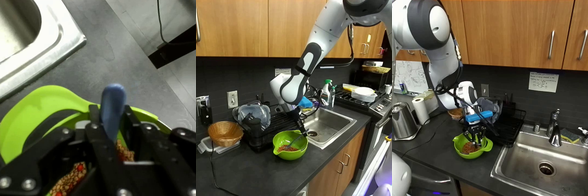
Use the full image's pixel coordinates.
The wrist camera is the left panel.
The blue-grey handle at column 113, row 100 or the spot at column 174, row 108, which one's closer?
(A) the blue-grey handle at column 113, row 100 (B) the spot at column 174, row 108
(A)
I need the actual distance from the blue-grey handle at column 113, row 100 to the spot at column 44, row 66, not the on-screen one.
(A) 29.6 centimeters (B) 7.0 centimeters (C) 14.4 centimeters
(C)
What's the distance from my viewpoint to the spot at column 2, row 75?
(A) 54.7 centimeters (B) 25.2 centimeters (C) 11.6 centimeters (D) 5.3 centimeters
(B)
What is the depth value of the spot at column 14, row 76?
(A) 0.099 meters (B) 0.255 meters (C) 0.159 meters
(B)
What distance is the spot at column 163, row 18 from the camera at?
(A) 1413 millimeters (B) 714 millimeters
(A)
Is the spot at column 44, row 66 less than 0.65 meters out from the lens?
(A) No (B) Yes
(B)
